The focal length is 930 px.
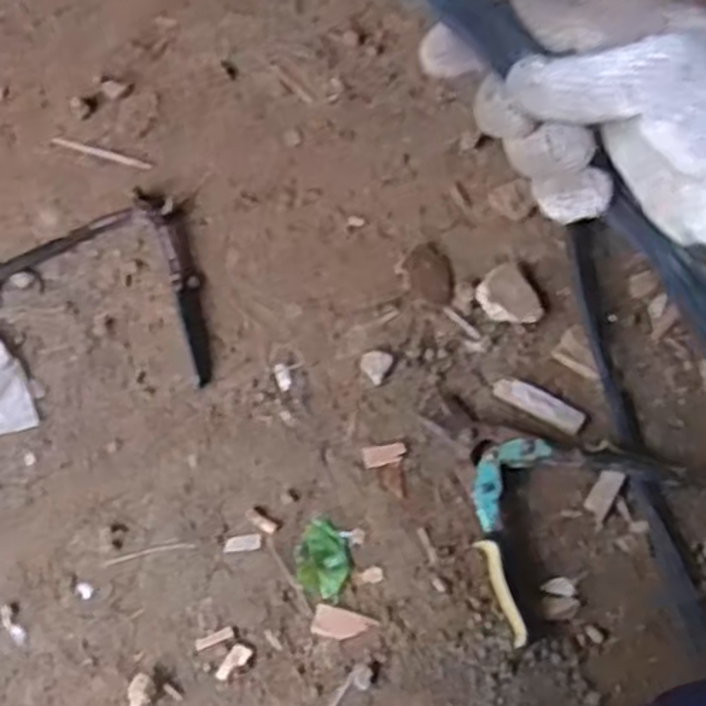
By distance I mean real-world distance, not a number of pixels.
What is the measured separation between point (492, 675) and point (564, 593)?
3.92 inches

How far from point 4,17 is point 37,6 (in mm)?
39

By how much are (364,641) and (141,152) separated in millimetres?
565

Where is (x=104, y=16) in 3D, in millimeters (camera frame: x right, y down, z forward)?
(-282, -374, 1105)

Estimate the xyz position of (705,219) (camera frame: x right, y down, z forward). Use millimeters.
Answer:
(148, -54, 413)

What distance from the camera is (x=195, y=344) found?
920 mm

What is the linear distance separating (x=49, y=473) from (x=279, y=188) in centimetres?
38.2

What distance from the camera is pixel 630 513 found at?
2.769 ft

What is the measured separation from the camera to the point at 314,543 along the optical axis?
83.7cm

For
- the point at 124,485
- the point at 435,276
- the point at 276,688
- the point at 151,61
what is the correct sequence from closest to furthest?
the point at 276,688
the point at 124,485
the point at 435,276
the point at 151,61

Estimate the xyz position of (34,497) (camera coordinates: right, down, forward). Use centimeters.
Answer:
(-30.1, 13.7, 85.8)

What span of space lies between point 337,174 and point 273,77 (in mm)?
141

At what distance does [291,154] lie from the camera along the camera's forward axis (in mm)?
1031

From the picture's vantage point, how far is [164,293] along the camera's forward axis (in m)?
0.953

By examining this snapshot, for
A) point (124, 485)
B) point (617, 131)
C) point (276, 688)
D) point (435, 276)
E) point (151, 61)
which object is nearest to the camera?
point (617, 131)

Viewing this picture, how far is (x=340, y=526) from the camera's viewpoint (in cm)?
84.6

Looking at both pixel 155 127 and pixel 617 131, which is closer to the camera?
pixel 617 131

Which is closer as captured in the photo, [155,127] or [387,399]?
[387,399]

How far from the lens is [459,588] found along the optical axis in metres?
0.820

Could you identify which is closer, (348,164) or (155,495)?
(155,495)

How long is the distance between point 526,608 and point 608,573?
8.1 cm

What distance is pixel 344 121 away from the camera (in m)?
1.052

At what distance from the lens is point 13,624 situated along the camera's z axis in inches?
31.59
